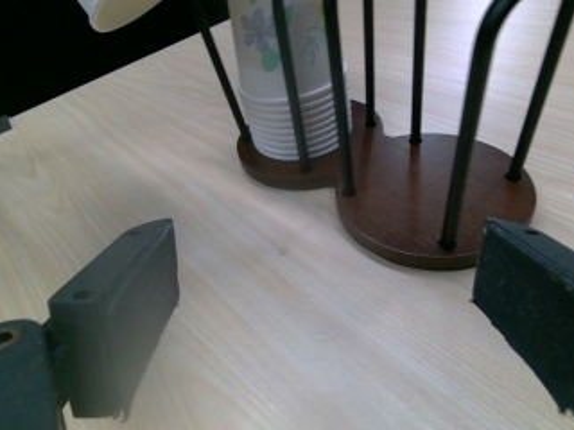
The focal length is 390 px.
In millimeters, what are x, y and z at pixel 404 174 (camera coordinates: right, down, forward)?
(70, -24, 232)

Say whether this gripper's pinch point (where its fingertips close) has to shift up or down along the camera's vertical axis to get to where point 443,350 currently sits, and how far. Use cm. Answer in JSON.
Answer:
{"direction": "down", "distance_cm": 5.1}

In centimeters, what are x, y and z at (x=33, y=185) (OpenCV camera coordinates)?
(-21.0, -2.5, 32.4)

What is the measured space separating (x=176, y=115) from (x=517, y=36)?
33.3 cm

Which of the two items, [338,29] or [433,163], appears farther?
[433,163]

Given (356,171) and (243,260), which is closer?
(243,260)

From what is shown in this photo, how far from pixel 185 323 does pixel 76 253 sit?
0.105m

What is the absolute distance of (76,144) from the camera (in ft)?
1.194

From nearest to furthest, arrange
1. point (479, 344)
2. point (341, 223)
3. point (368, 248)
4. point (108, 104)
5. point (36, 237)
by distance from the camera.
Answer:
point (479, 344) → point (368, 248) → point (341, 223) → point (36, 237) → point (108, 104)

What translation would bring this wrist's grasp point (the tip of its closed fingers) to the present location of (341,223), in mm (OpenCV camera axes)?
(22, -2, 115)

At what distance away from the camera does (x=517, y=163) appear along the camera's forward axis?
0.204m

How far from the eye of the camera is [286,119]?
0.238 metres

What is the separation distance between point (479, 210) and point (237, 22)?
0.166 metres

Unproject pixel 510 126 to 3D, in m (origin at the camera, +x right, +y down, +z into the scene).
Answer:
(0.154, -0.061, 0.266)

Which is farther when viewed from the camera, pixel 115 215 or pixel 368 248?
pixel 115 215

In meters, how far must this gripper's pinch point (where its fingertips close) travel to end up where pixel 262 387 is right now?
0.088

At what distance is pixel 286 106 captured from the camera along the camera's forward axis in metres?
0.233

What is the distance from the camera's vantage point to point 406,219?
0.676 ft

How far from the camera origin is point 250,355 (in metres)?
0.177

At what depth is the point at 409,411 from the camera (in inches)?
5.82

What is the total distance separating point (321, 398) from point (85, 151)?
30.5 centimetres

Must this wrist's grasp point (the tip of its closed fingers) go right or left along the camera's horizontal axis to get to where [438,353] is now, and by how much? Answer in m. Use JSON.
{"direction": "right", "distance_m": 0.053}

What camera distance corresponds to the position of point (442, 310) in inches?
6.91

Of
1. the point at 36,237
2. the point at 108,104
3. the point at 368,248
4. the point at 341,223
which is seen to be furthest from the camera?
the point at 108,104

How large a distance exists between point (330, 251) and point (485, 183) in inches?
3.69

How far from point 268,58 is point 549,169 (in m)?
0.178

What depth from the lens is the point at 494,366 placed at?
154 millimetres
